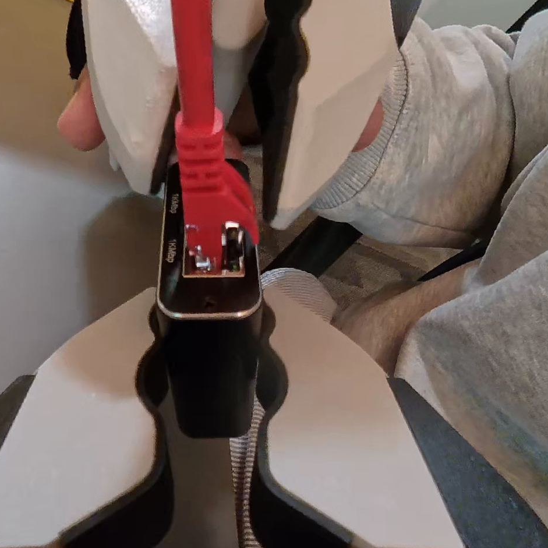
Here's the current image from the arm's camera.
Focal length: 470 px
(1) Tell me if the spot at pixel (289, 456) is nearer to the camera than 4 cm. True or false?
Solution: false
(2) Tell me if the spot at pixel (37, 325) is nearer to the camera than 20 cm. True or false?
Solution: true
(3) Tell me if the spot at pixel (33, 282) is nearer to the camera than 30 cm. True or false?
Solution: true
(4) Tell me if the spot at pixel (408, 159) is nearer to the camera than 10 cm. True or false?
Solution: false
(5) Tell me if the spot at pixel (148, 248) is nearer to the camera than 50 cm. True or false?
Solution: true
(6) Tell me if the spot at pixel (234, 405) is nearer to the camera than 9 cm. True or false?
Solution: false
